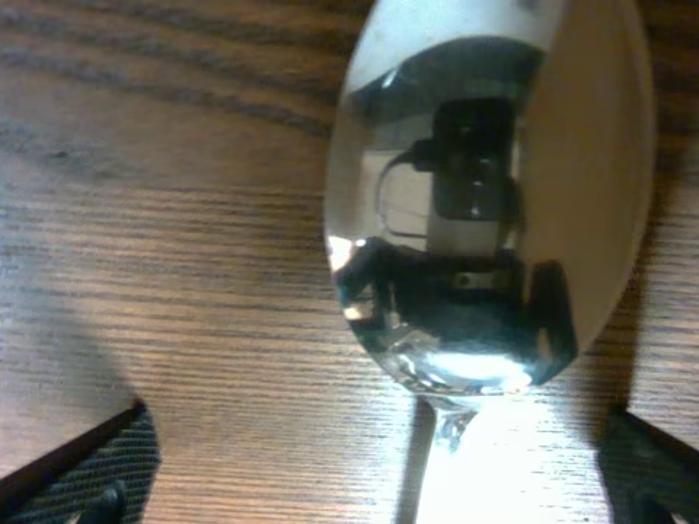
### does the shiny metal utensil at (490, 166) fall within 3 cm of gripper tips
nope

